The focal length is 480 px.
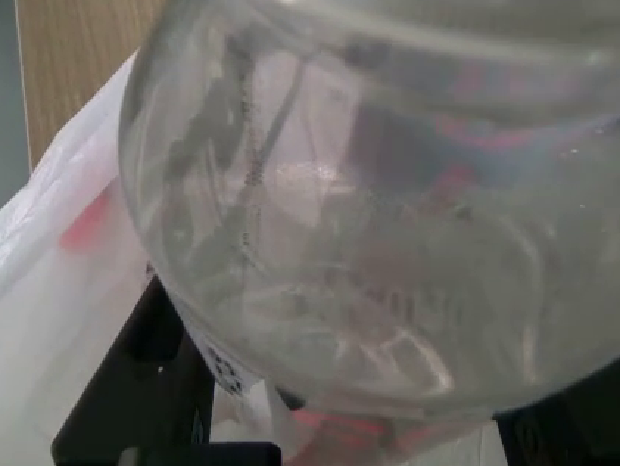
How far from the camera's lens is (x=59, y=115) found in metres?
0.205

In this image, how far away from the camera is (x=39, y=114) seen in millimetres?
206

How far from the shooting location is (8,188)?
0.993 m

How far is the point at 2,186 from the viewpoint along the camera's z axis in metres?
0.990

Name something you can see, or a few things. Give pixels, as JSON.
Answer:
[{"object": "clear bottle", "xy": [417, 193]}]
